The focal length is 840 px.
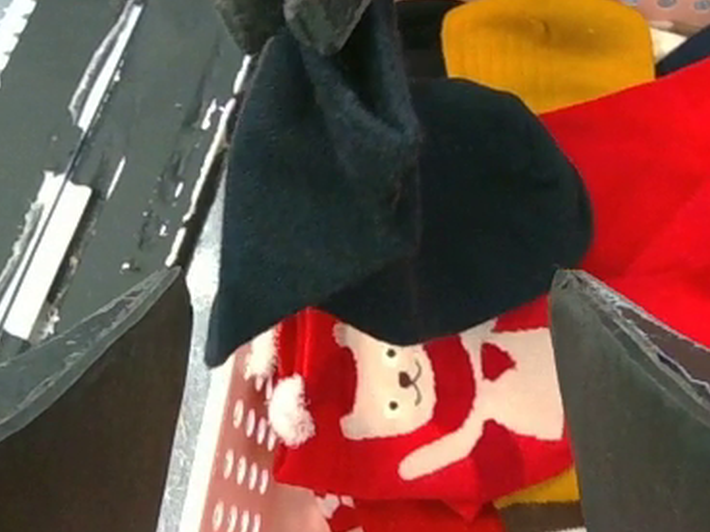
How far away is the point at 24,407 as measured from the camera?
0.09 meters

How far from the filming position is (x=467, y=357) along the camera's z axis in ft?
0.89

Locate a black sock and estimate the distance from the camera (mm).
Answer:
[394,193], 141 mm

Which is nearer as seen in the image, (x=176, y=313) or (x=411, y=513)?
(x=176, y=313)

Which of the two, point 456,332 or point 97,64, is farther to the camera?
point 97,64

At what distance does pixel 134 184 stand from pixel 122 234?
2.4cm

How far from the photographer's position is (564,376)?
0.14 m

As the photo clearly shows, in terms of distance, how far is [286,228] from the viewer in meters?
0.15

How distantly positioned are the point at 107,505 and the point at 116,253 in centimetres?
26.4

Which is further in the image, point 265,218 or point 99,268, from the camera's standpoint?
point 99,268

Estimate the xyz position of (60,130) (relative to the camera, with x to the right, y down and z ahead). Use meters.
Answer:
(-0.134, -0.062, 0.380)

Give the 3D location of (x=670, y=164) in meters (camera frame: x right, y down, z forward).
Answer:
(0.112, -0.036, 0.290)

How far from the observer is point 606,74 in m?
0.32

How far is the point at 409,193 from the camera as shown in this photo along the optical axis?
14.4cm

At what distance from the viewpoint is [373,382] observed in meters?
0.28

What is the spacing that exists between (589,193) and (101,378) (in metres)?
0.23

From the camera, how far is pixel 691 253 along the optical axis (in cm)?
27.0

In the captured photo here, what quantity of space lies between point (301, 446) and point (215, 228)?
12.7cm
